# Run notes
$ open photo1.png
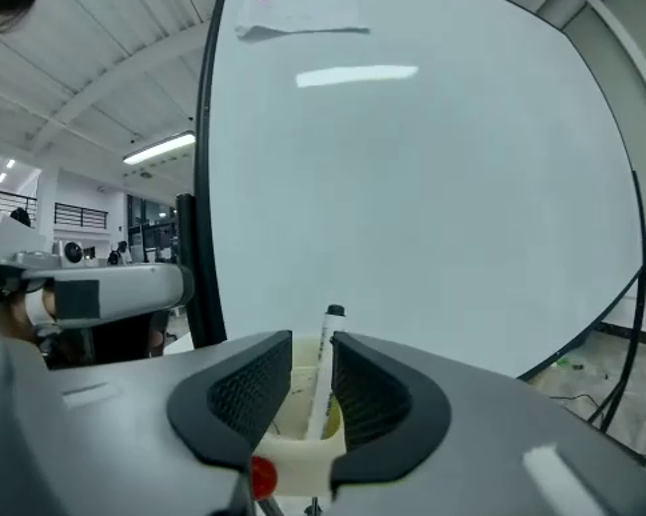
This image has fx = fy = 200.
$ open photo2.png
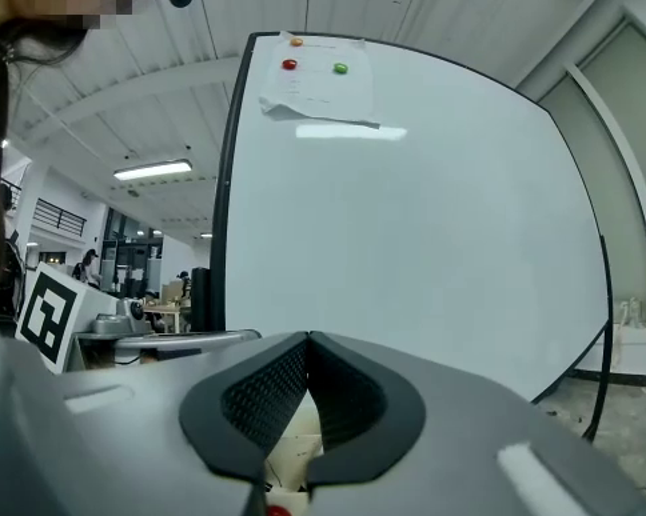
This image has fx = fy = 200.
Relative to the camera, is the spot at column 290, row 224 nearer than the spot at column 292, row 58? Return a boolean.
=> True
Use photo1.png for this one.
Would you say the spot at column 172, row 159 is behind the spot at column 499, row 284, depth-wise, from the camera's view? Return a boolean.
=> True
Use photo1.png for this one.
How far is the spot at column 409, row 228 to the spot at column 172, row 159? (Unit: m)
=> 3.327
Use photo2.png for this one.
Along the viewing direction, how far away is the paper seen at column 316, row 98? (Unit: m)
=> 0.268
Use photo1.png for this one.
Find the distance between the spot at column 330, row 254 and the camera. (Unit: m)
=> 0.194
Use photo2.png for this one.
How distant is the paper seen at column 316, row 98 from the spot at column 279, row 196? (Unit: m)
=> 0.189
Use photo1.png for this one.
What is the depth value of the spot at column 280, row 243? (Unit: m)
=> 0.193
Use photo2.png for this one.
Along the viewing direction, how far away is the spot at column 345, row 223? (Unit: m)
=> 0.248
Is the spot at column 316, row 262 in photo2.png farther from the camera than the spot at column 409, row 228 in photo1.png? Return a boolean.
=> True
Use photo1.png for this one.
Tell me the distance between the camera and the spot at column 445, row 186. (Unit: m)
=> 0.190
